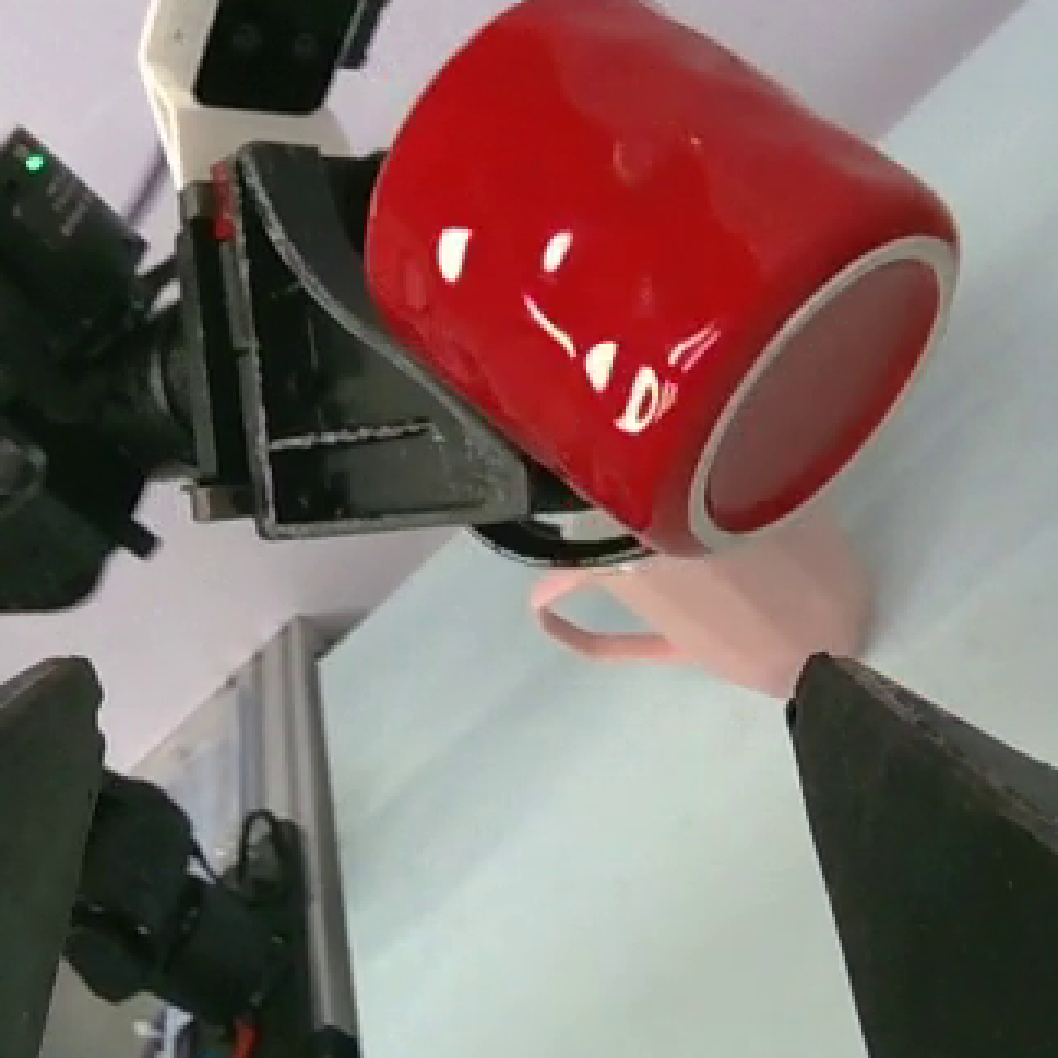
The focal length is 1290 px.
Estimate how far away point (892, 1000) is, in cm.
11.7
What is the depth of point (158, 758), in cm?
95.9
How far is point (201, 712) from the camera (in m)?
0.955
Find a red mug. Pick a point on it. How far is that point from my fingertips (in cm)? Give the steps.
Where the fingertips would meet: at (446, 680), depth ≈ 14.9 cm
Red mug: at (679, 283), depth ≈ 21.1 cm
Ahead = object depth − fingertip depth = 21.1 − 14.9 = 6.2 cm
Right of the fingertips ≈ 3.8 cm
Down from the fingertips ≈ -5.8 cm
Distance = √(ahead² + right² + down²) = √(6.2² + 3.8² + (-5.8)²) = 9.3 cm
